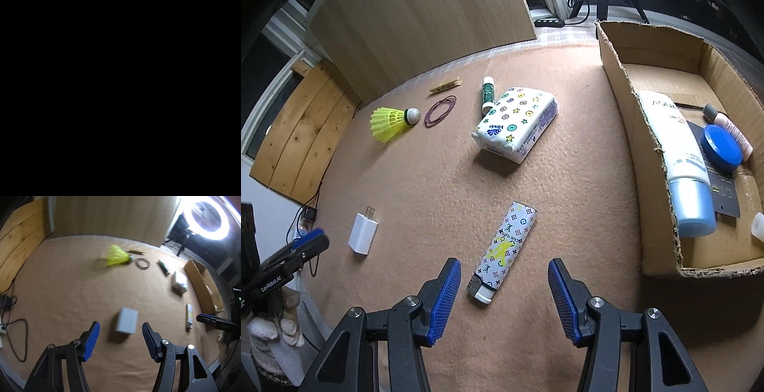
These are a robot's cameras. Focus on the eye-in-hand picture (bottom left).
Prompt: how about the charger at [127, 322], is it farther than 40 centimeters from the camera
Response: no

Prompt: Depth reading at the surface at [100, 254]?
Response: 27.5 centimeters

Prompt: Looking at this photo, what's the depth of the surface at [98, 337]?
Response: 16.5 centimeters

Prompt: depth of the surface at [46, 329]
Response: 14.3 centimeters

Prompt: What's farther from the viewpoint: the surface at [172, 258] or the surface at [96, 360]?
Response: the surface at [172, 258]

Prompt: Which is further into the scene, the surface at [159, 292] or the surface at [168, 321]?
Response: the surface at [159, 292]

